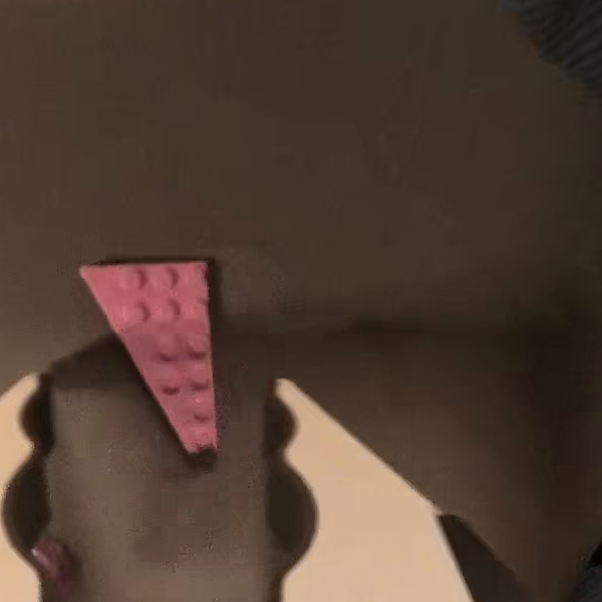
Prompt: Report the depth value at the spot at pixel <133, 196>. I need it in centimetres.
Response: 15.5 cm

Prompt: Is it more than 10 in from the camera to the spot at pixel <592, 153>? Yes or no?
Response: no

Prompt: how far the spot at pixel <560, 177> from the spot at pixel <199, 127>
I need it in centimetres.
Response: 10.2 cm

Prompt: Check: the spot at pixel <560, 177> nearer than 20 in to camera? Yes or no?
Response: yes

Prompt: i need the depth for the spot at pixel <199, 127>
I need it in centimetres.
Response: 16.3 cm

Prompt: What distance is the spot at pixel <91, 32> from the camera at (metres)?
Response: 0.154 m

